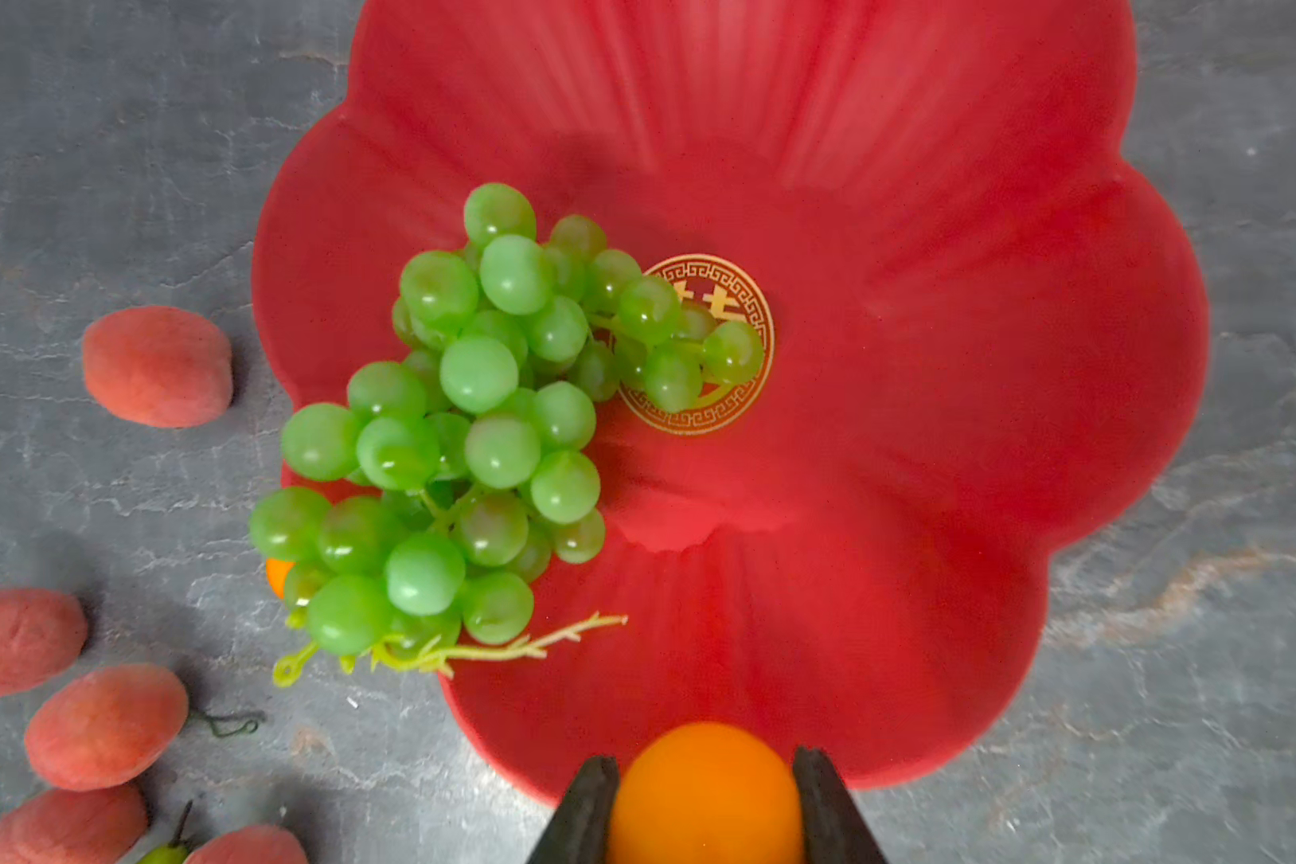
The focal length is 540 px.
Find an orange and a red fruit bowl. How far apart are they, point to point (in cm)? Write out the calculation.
Orange: at (704, 838), depth: about 7.1 cm
Red fruit bowl: at (880, 150), depth: about 16.8 cm
Gap in the image plane: about 15.1 cm
Depth gap = 16.8 - 7.1 = 9.7 cm
Straight-line distance = sqrt(gap in the image plane^2 + depth gap^2) = sqrt(15.1^2 + 9.7^2) = 17.9 cm
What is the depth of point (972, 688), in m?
0.127
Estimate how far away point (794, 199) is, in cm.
18.4
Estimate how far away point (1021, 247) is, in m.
0.144
